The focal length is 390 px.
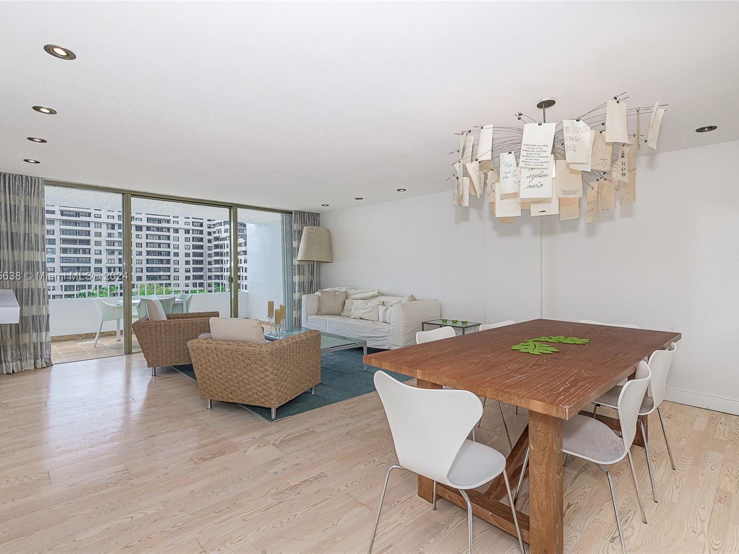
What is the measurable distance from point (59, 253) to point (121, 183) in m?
1.24

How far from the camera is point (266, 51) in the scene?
197 centimetres

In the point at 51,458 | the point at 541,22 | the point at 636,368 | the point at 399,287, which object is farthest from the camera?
the point at 399,287

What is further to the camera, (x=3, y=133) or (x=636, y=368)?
(x=3, y=133)

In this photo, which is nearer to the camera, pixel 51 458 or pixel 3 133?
pixel 51 458

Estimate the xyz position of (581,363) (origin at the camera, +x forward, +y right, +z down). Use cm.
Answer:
(198, 110, 45)

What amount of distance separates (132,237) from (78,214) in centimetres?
68

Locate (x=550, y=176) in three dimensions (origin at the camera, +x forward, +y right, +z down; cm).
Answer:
(209, 99, -54)

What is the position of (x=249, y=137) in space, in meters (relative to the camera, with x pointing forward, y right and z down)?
(3.29, -1.00, -1.17)

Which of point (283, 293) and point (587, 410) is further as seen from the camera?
point (283, 293)

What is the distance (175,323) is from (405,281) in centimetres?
335

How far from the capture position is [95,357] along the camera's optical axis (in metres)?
5.33

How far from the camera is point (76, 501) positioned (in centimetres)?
215

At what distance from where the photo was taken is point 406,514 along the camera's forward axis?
2.00 m

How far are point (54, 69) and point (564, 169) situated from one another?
2949 mm

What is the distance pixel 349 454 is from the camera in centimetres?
263

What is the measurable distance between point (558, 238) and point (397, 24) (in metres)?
3.41

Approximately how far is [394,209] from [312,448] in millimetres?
4389

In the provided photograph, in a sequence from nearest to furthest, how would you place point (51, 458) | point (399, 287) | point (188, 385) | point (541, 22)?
1. point (541, 22)
2. point (51, 458)
3. point (188, 385)
4. point (399, 287)

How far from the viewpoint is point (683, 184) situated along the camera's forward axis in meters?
3.55

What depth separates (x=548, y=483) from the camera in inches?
61.0

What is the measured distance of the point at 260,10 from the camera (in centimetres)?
165

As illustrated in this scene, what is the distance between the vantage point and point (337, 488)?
225cm
